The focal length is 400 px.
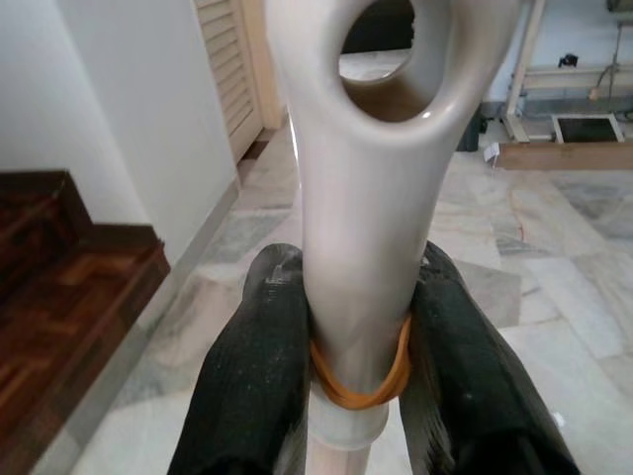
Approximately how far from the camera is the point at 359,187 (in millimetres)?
58

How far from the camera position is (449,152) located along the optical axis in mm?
61

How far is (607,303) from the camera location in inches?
40.80

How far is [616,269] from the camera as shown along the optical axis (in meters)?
1.129

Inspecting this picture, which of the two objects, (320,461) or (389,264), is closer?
(389,264)

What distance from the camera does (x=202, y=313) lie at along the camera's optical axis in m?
1.148

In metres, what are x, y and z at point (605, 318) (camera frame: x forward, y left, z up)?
(1.001, -0.709, -0.203)

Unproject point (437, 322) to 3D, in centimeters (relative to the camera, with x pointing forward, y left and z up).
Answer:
(6.6, -1.9, -1.4)

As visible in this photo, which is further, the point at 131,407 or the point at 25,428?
the point at 131,407

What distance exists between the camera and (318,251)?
6.5 centimetres

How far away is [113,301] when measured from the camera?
37.83 inches

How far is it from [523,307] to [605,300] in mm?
212

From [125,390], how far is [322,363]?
1.059 m

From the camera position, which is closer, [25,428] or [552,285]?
[25,428]

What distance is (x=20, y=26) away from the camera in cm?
83.5

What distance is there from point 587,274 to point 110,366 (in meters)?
1.262

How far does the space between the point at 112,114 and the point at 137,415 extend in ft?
2.274
